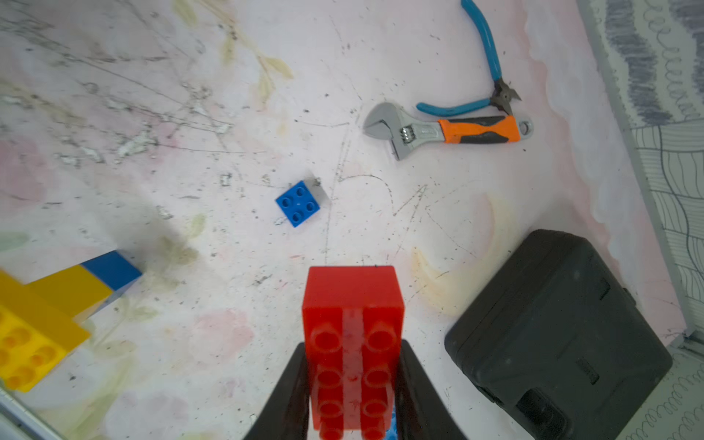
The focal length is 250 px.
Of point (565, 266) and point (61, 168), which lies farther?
point (565, 266)

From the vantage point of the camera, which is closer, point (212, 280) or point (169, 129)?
point (169, 129)

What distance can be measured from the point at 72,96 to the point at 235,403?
0.31 meters

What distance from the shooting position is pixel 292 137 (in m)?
0.25

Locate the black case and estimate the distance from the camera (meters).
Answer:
(552, 323), 0.259 meters

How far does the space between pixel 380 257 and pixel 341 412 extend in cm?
19.6

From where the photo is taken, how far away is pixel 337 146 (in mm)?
257

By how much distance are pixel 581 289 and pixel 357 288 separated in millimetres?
307

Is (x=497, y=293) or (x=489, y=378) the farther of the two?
(x=497, y=293)

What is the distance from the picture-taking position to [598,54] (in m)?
0.31

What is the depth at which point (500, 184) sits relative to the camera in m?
0.30

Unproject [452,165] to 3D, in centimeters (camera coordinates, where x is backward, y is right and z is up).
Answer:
(-28.5, 12.0, 5.4)

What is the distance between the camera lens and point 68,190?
0.22m

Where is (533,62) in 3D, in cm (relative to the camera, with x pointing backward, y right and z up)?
(-28.9, 21.7, 16.8)

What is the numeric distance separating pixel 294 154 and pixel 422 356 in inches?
10.78

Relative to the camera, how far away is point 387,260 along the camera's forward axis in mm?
284

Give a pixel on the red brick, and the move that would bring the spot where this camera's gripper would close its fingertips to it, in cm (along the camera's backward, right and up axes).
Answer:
(352, 304), offset (1.9, 0.1, 2.5)

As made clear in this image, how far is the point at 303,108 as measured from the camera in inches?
9.69

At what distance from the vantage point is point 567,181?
0.32 meters
